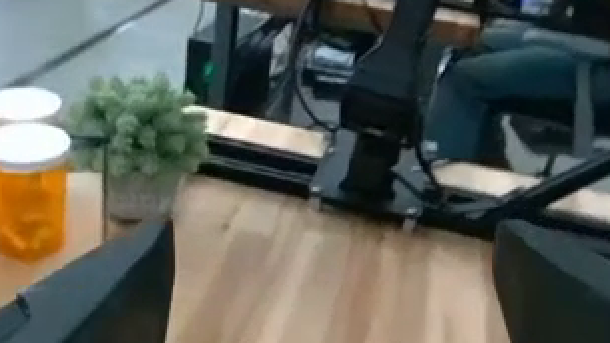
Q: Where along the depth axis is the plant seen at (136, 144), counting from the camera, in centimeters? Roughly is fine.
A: 60 cm.
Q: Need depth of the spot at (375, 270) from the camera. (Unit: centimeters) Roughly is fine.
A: 65 cm.
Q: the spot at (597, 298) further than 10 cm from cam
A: Nope.
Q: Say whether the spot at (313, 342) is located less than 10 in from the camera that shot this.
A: Nope.
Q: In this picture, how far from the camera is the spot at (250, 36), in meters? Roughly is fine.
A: 2.18 m.
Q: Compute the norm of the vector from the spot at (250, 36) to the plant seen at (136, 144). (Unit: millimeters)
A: 1642 mm.
